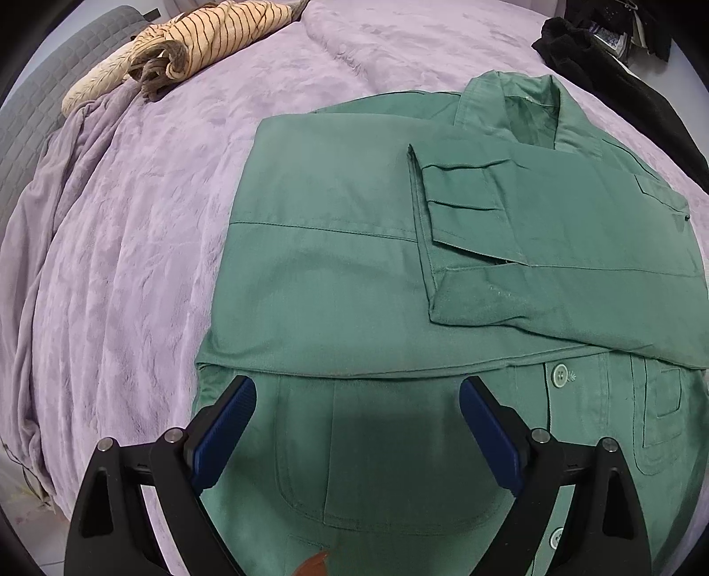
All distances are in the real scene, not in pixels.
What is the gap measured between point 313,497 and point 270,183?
20.8cm

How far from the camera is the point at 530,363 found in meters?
0.135

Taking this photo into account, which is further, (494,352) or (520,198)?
(520,198)

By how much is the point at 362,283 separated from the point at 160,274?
18.2cm

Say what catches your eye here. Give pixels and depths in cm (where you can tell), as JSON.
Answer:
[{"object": "sleeve", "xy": [554, 231], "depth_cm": 15.8}, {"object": "green jacket", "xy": [336, 249], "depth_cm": 16.4}, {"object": "lilac bedspread", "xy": [147, 231], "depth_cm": 21.7}, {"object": "striped garment", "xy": [208, 39]}]

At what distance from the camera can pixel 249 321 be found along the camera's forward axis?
155mm

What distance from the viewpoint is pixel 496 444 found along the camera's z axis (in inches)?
2.89

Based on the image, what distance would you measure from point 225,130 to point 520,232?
314 millimetres

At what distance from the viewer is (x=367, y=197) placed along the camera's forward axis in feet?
0.563

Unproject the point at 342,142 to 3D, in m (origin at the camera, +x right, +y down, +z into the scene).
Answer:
(-0.011, -0.121, 0.182)

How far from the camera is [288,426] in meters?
0.141

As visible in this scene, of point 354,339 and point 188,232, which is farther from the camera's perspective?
point 188,232

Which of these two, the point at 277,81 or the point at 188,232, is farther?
the point at 277,81

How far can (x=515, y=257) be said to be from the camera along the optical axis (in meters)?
0.155

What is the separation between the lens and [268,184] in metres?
0.178

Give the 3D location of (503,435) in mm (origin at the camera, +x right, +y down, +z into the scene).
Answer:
(47, 43, 70)

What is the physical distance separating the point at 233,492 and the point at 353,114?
0.968 feet

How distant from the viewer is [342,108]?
0.194 m
